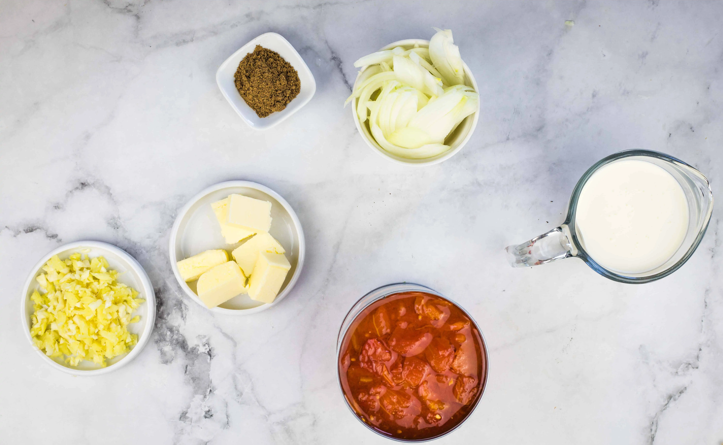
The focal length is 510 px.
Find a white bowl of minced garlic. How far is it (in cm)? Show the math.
Pixel: (88, 308)
Opposite edges: (23, 327), (152, 288)
Size in the image = sqrt((152 - 23)^2 + (327 - 288)^2) = 135 px
Physical size ≈ 9.0 cm
Distance = focal length * physical size / size in the image = 510 * 9.0 / 135 = 34.0 cm
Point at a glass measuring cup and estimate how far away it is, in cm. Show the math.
Pixel: (575, 243)
Opposite edges: (509, 261), (711, 193)
Size in the image = sqrt((711 - 509)^2 + (261 - 193)^2) = 213 px
Physical size ≈ 12.7 cm
Distance = focal length * physical size / size in the image = 510 * 12.7 / 213 = 30.4 cm
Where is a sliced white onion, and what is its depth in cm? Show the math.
Pixel: (414, 97)
Opposite edges: (374, 136), (458, 53)
Size in the image = sqrt((458 - 374)^2 + (136 - 53)^2) = 118 px
Physical size ≈ 7.1 cm
Distance = focal length * physical size / size in the image = 510 * 7.1 / 118 = 30.7 cm
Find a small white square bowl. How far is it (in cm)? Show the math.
Pixel: (239, 101)
Opposite edges: (221, 92), (309, 69)
Size in the image = sqrt((309 - 221)^2 + (92 - 69)^2) = 91 px
Physical size ≈ 6.1 cm
Distance = focal length * physical size / size in the image = 510 * 6.1 / 91 = 34.2 cm
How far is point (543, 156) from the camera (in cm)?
35.4
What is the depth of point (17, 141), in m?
0.357
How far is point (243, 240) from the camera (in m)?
0.346
